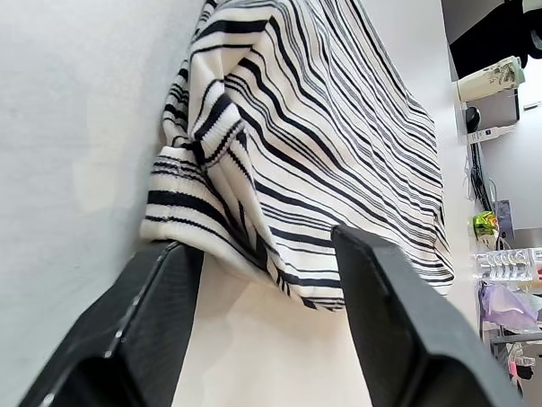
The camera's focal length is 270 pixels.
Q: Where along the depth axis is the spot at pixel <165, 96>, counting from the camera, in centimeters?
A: It's roughly 9.7 centimeters from the lens.
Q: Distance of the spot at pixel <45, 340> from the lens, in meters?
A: It's roughly 0.067 meters from the lens.
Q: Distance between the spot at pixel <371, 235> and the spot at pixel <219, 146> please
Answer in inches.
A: Around 2.1 inches, point to point.
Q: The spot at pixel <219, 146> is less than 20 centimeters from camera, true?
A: yes
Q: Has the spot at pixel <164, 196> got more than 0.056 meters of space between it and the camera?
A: yes
